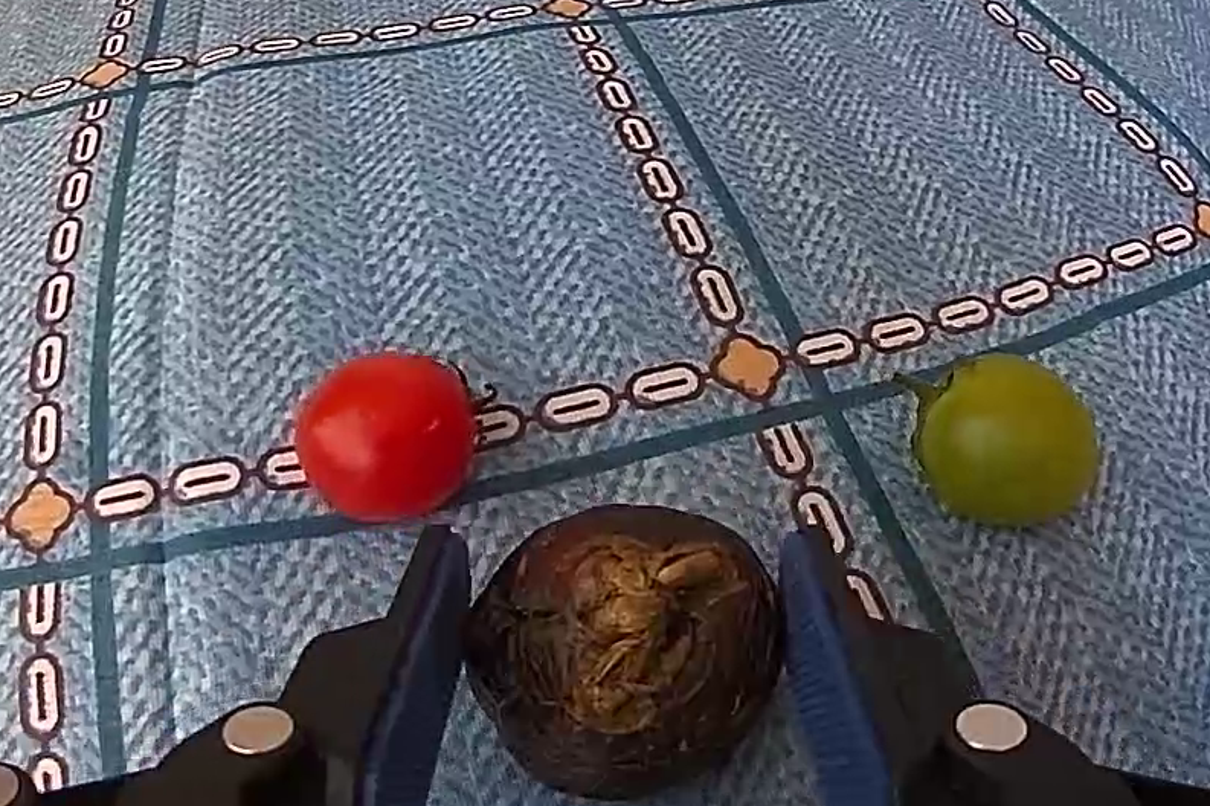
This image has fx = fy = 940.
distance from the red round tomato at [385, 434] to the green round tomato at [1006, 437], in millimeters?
It comes to 94 millimeters.
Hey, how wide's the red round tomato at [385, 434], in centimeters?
About 2.8 centimeters across.
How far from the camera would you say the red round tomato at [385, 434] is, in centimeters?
Around 13.2 centimeters.
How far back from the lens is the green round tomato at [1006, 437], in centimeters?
Looks like 13.7 centimeters.
